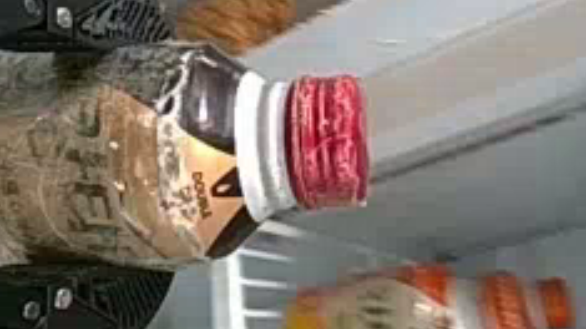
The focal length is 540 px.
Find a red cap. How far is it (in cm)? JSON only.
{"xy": [325, 130], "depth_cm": 12.4}
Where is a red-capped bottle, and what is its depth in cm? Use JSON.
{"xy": [123, 158], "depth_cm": 12.4}
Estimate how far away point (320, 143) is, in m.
0.124
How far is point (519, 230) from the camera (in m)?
0.492
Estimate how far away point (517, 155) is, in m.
0.305
